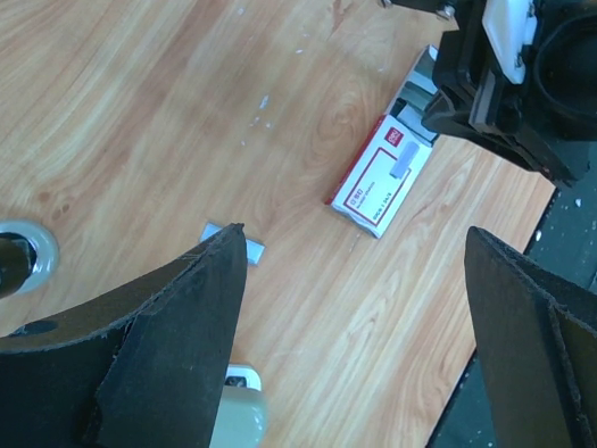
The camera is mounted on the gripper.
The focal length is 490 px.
sideways alignment to the red-and-white box at (375, 185):
right: 1.1cm
fingertip approach distance the red-and-white box at (375, 185):
10.7cm
